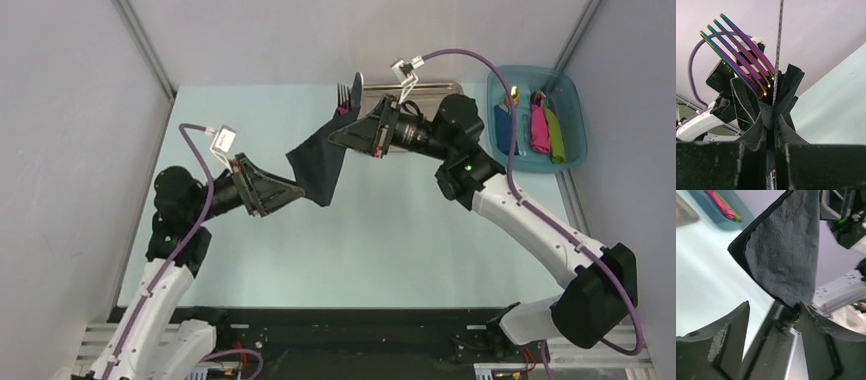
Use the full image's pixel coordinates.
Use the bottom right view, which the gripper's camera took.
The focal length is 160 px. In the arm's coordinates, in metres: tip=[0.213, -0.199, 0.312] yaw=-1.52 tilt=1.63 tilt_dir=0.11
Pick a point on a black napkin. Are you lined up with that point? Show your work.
Black napkin: pixel (785, 249)
Going straight down, the gripper lands at: (676, 373)
Offset right in the image ≈ -0.020 m, ignoring height (the point only appears right of the landing spot because of the viewpoint)
Offset up in the image ≈ 0.029 m
Image right, in the arm's axes = (cos(yaw), sin(yaw)) = (cos(-1.52), sin(-1.52)) = (0.051, -0.999)
Image up, in the arm's axes = (-sin(yaw), cos(yaw)) = (0.999, 0.051)
Move = offset right · image right + offset up · image up = -0.020 · (0.051, -0.999) + 0.029 · (0.999, 0.051) = (0.028, 0.021) m
Target = tip + move = (0.213, -0.199) + (0.028, 0.021) = (0.241, -0.178) m
Length of the move = √(0.028² + 0.021²) = 0.035 m
Lined up (within 0.02 m)? 0.035 ≥ 0.02, so no
